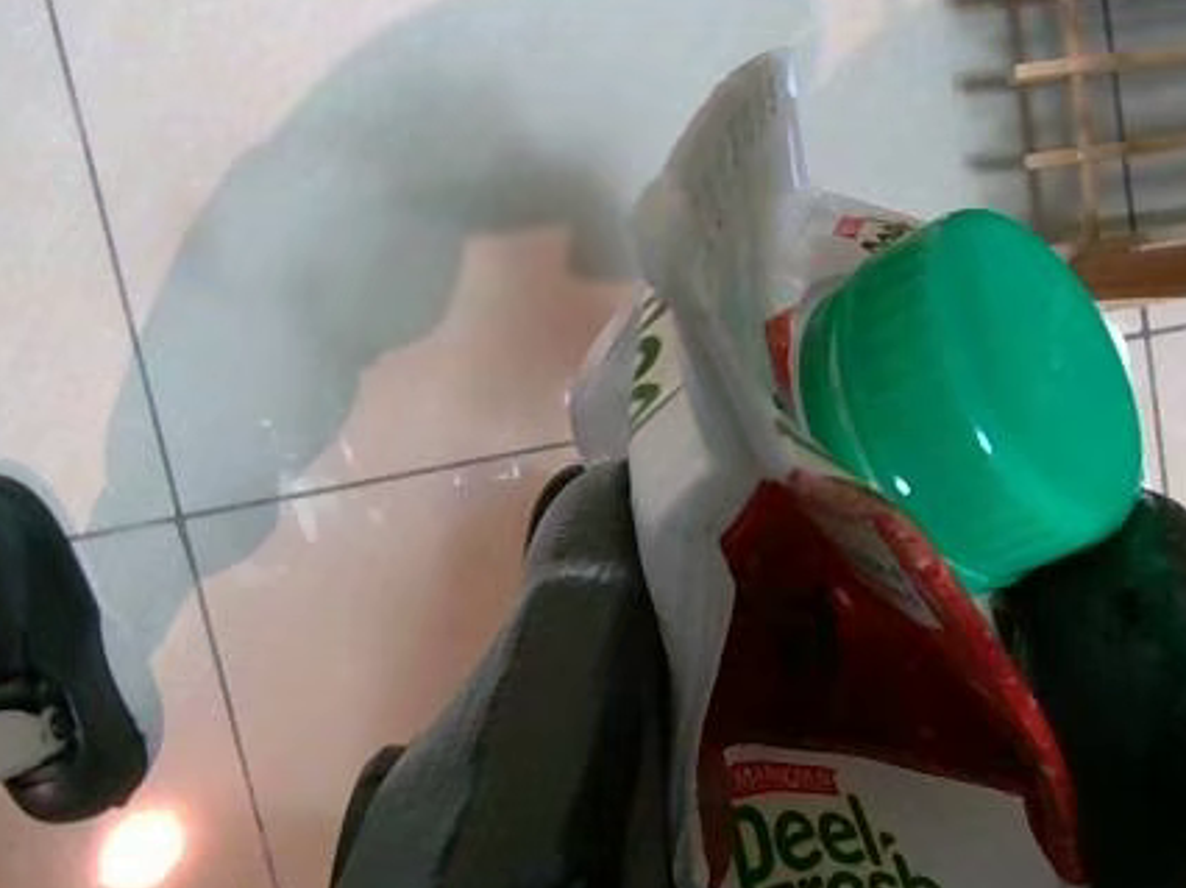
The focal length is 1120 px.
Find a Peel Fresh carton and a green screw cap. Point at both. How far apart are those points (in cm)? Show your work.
Peel Fresh carton: at (856, 855), depth ≈ 9.2 cm
Green screw cap: at (967, 396), depth ≈ 7.2 cm
Gap in the image plane ≈ 3.7 cm
Depth gap = 9.2 - 7.2 = 2.0 cm
Straight-line distance = √(gap in the image plane² + depth gap²) = √(3.7² + 2.0²) = 4.2 cm
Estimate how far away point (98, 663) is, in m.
0.613
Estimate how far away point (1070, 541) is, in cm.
7.4
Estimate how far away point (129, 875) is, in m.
0.639
